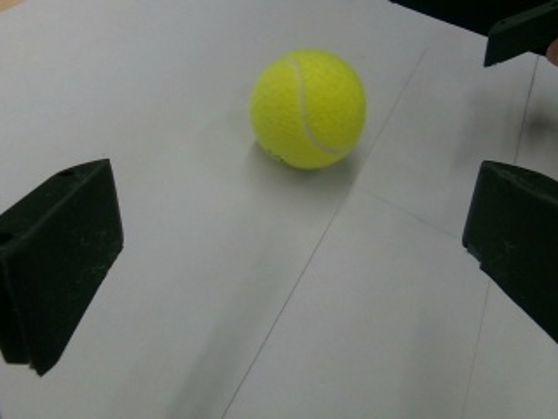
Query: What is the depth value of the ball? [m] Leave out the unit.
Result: 0.192
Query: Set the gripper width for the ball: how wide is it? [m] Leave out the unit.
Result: 0.063
